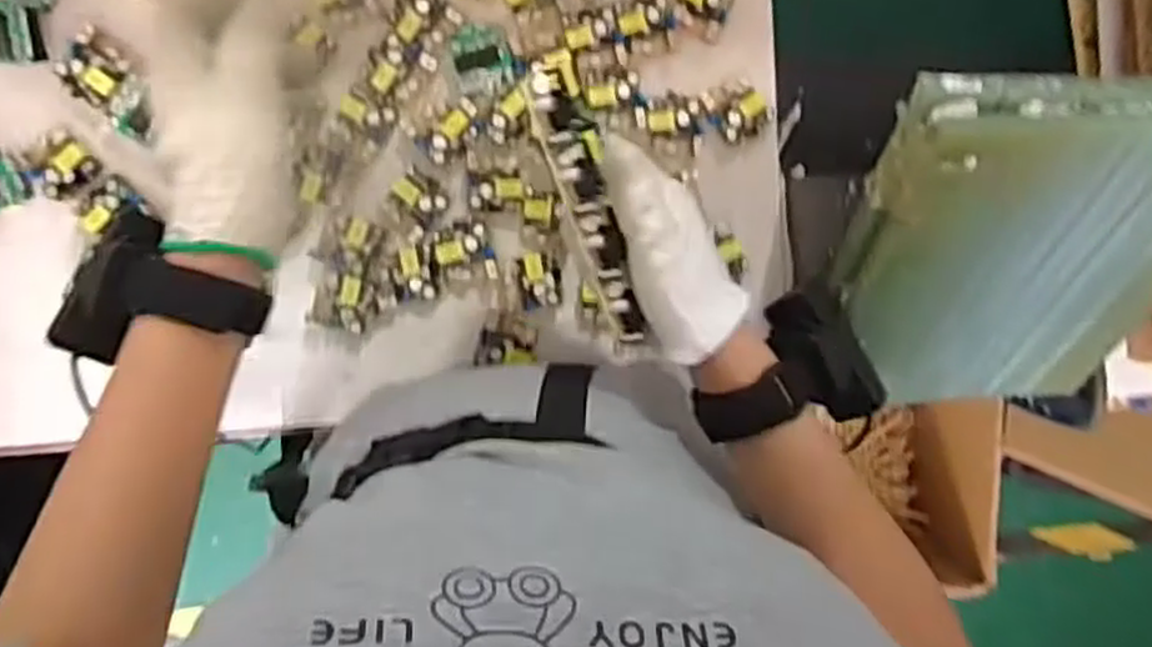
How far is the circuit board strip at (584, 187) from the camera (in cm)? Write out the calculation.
Opposite edges: (537, 63), (644, 341)
Real size: about 13.8 cm
Apparent size = sqrt((644 - 537)^2 + (341 - 63)^2) = 298 px
Focal length: about 920 px
Distance = focal length * real size / apparent size = 920 * 13.8 / 298 = 42.6 cm
